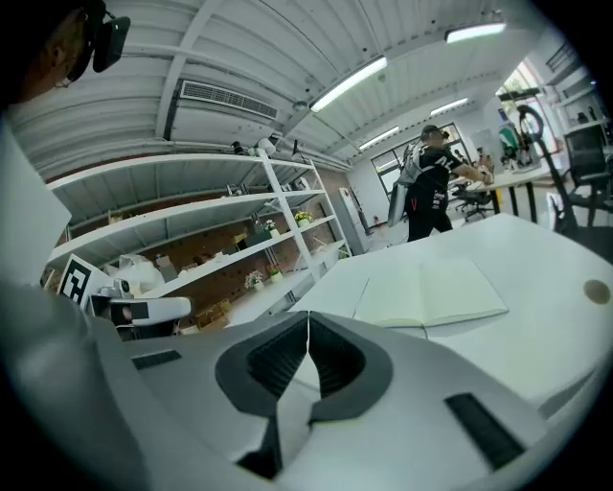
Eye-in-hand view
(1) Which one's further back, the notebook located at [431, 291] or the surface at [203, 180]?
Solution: The surface at [203, 180].
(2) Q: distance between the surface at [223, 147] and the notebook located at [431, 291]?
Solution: 240.6 cm.
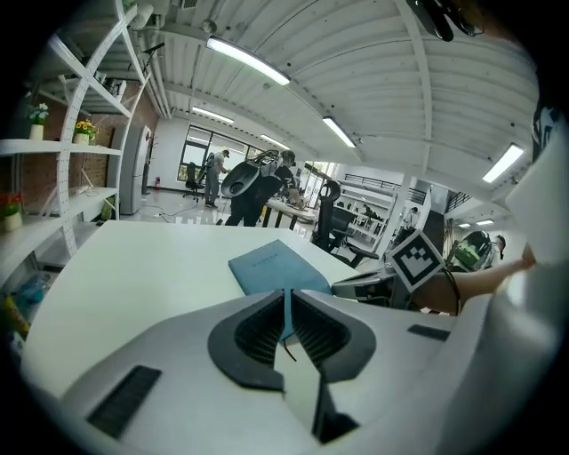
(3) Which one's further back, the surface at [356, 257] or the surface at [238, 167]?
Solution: The surface at [238, 167].
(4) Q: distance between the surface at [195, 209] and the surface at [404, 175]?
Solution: 568.4 cm.
